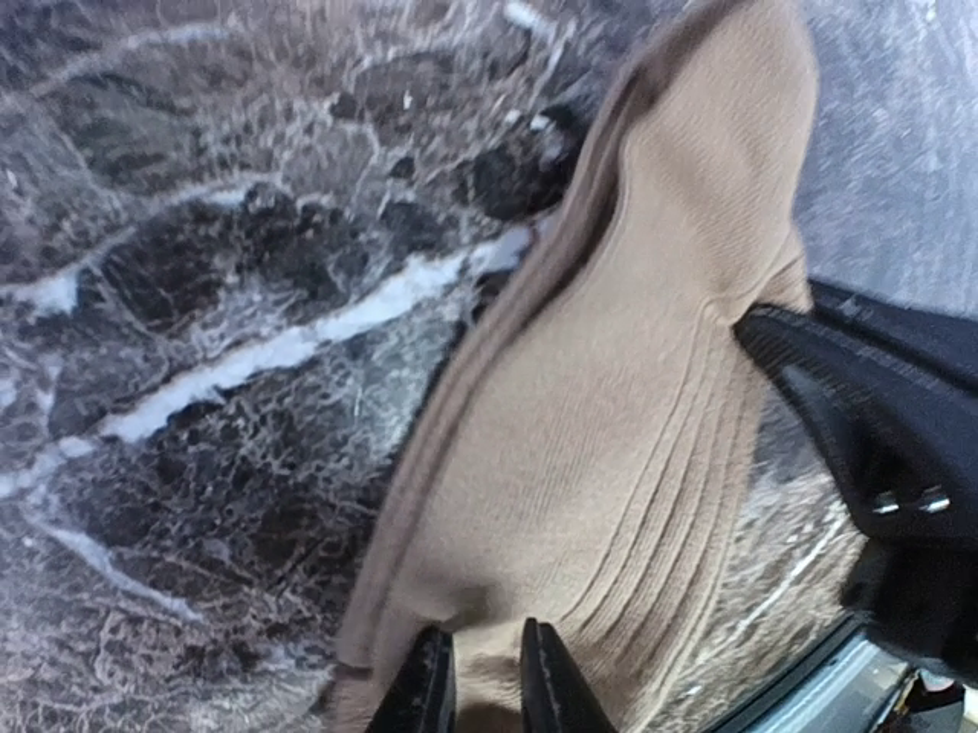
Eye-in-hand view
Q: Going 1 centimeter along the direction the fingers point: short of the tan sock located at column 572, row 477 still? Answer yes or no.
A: yes
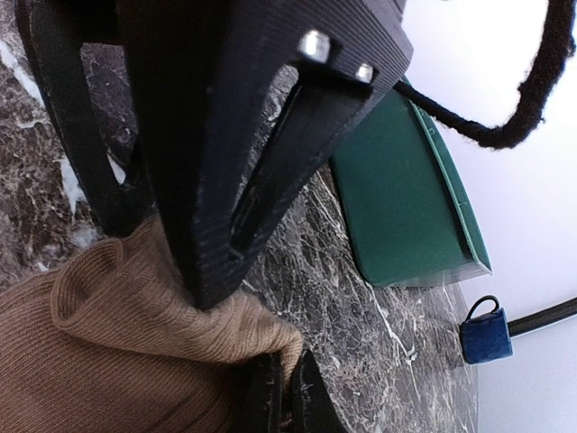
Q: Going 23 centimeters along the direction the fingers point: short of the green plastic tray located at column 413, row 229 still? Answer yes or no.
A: no
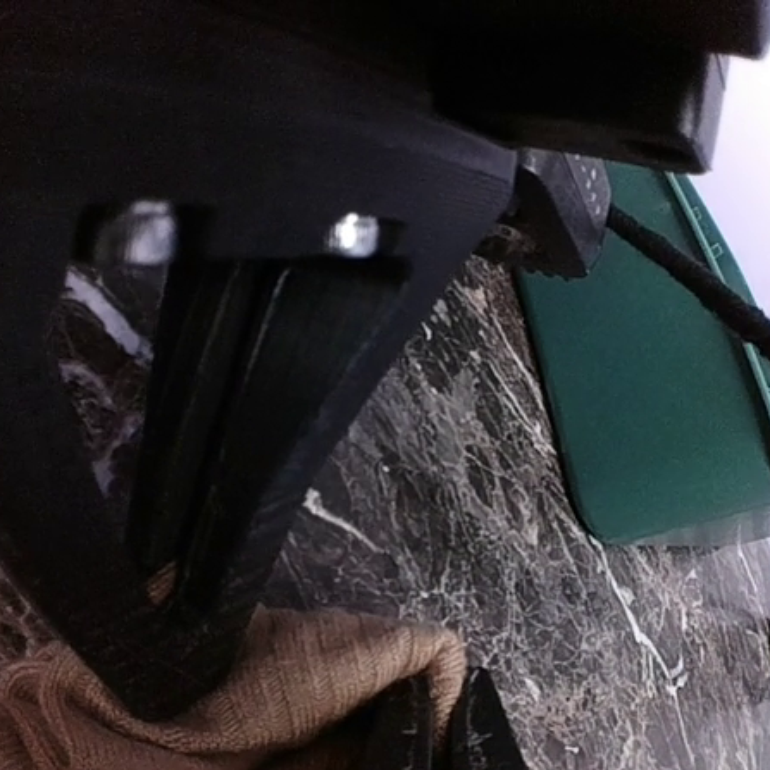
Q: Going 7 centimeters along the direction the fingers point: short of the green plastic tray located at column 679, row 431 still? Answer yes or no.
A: yes
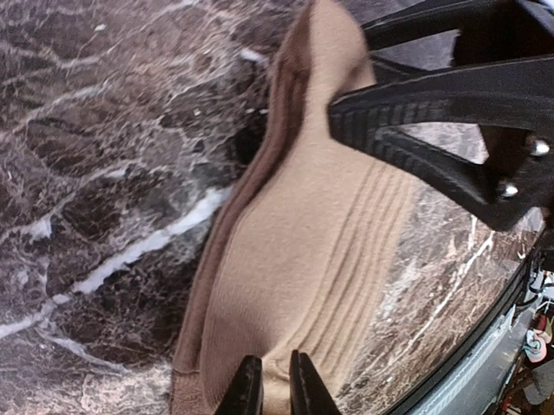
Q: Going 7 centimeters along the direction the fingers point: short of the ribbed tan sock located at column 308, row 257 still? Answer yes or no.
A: no
